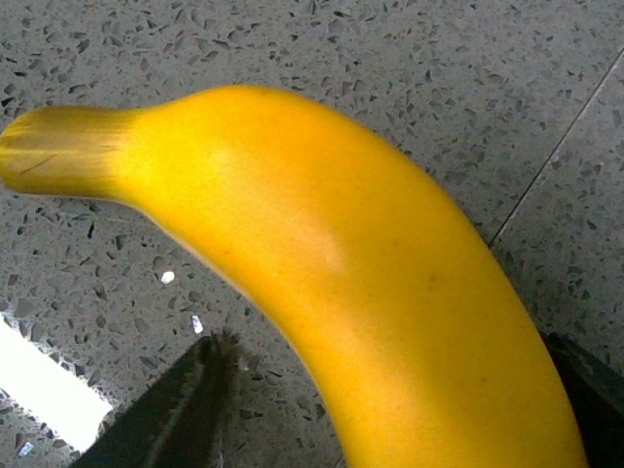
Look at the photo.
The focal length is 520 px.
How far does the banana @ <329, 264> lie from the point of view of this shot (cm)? 7.7 cm.
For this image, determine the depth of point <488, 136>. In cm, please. 11.9 cm.
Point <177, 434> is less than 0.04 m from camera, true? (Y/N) N.
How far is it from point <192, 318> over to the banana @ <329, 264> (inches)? 1.6 in.
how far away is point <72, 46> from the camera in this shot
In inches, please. 4.6 in.
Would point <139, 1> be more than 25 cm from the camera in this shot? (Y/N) N.
